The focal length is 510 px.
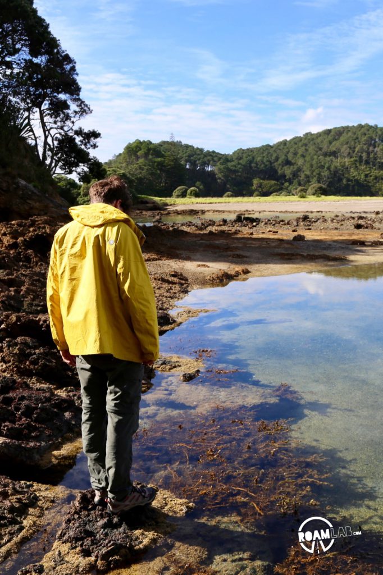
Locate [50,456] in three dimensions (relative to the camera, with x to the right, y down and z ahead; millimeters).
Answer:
(-1094, 1307, 3916)

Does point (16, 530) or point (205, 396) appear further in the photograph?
point (205, 396)

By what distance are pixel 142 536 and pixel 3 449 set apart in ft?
4.49

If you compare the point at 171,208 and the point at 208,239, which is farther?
the point at 171,208

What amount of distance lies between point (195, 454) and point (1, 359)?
241cm

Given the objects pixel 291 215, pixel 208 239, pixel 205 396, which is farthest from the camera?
pixel 291 215

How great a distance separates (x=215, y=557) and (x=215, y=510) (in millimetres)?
449

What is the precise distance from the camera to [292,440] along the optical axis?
4137 millimetres

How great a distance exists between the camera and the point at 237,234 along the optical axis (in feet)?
77.0

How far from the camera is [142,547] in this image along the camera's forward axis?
112 inches

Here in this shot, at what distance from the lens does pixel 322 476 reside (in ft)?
11.8

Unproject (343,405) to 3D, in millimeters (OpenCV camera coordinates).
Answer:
(1461, 1133, 4844)

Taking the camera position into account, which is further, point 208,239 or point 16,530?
point 208,239

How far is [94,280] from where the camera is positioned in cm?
284

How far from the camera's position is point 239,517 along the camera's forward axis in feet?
10.3

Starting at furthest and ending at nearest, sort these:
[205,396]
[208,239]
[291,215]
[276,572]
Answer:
[291,215] > [208,239] > [205,396] > [276,572]

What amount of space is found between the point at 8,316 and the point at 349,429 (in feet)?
12.6

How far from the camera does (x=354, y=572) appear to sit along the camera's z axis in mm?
2648

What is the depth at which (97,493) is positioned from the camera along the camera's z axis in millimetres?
3113

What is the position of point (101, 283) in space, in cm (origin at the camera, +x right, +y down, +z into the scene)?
(-51, -2, 287)

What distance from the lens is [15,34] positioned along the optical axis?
27781 mm

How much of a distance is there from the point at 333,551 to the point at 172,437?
170 cm

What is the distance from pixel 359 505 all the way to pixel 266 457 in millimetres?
792
